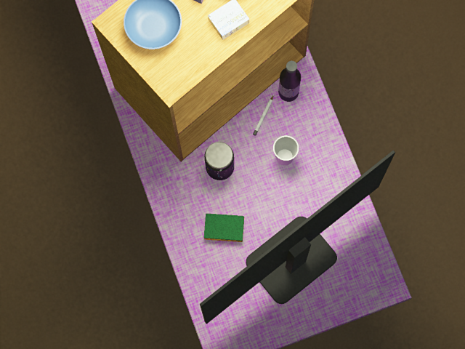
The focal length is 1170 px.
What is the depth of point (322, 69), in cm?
432.4
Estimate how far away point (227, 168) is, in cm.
325.8
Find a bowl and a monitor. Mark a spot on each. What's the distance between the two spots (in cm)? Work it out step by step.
Bowl: at (152, 22), depth ≈ 291.3 cm
Monitor: at (291, 251), depth ≈ 303.4 cm
Gap in the image plane ≈ 67.4 cm
Depth gap = 303.4 - 291.3 = 12.1 cm
Distance = √(gap in the image plane² + depth gap²) = √(67.4² + 12.1²) = 68.5 cm
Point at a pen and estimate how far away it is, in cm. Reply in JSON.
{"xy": [263, 115], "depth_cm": 340.3}
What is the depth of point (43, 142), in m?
4.269
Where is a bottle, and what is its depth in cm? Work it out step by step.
Position in the image: (289, 82)
Opposite edges: (280, 80), (300, 82)
Size in the image = √((300 - 280)² + (82 - 80)²) = 20 px
Real size ≈ 5.7 cm
Depth = focal length × real size / size in the image = 1170 × 5.7 / 20 = 333.4 cm
